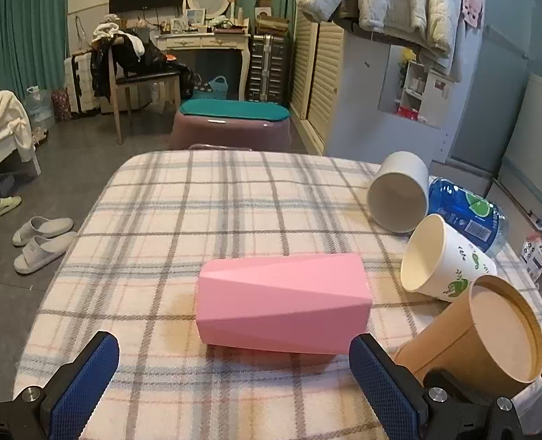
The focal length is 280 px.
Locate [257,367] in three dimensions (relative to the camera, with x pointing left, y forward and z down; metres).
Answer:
(0.007, 0.162, 0.093)

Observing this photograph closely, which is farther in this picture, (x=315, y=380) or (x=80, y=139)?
(x=80, y=139)

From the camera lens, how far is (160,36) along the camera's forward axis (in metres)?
1.781

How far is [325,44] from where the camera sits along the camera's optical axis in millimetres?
1465

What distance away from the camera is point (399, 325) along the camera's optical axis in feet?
0.660

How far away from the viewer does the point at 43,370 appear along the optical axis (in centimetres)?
12.3

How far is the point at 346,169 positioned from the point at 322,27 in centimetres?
163.9

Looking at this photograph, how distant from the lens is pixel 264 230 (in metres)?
0.272

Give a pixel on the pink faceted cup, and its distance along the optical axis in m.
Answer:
(283, 303), 0.144 m

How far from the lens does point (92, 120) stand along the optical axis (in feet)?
6.722

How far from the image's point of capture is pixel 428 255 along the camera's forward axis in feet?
0.763

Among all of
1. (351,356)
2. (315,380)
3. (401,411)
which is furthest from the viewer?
(315,380)

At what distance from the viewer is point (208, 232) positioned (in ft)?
0.854

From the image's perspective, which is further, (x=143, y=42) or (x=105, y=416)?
(x=143, y=42)

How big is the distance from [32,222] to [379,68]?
161.6 centimetres

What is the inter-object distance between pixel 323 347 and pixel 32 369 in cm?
20.0

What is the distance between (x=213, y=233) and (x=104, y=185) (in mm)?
1252

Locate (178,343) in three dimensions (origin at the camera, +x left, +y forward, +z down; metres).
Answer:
(0.060, 0.166, 0.081)
